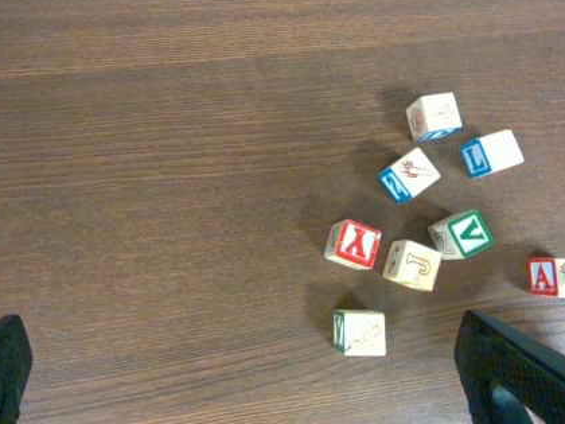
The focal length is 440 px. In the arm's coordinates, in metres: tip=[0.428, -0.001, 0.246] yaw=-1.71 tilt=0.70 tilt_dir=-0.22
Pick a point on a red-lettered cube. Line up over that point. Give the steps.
Red-lettered cube: pixel (354, 237)
Where the gripper would land: (221, 302)
Offset right in the picture ≈ 0.098 m
Offset up in the picture ≈ 0.049 m
Picture right, in the arm's axes = (cos(yaw), sin(yaw)) = (cos(-1.71), sin(-1.71)) = (-0.139, -0.990)
Picture up, in the arm's axes = (-sin(yaw), cos(yaw)) = (0.990, -0.139)
Move = offset right * picture right + offset up * picture up = 0.098 * (-0.139, -0.990) + 0.049 * (0.990, -0.139) = (0.035, -0.104) m
Target = tip + move = (0.428, -0.001) + (0.035, -0.104) = (0.463, -0.105) m
Distance to move = sqrt(0.035^2 + (-0.104)^2) = 0.110 m
Lined up before moving (within 0.02 m)? 0.110 >= 0.02, so no
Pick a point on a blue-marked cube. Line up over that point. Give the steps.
Blue-marked cube: pixel (410, 175)
Where the gripper would land: (221, 302)
Offset right in the picture ≈ 0.147 m
Offset up in the picture ≈ 0.099 m
Picture right, in the arm's axes = (cos(yaw), sin(yaw)) = (cos(-1.71), sin(-1.71)) = (-0.139, -0.990)
Picture up, in the arm's axes = (-sin(yaw), cos(yaw)) = (0.990, -0.139)
Move = offset right * picture right + offset up * picture up = 0.147 * (-0.139, -0.990) + 0.099 * (0.990, -0.139) = (0.078, -0.159) m
Target = tip + move = (0.428, -0.001) + (0.078, -0.159) = (0.506, -0.160) m
Distance to move = sqrt(0.078^2 + (-0.159)^2) = 0.177 m
Lined up before moving (within 0.02 m)? 0.177 >= 0.02, so no
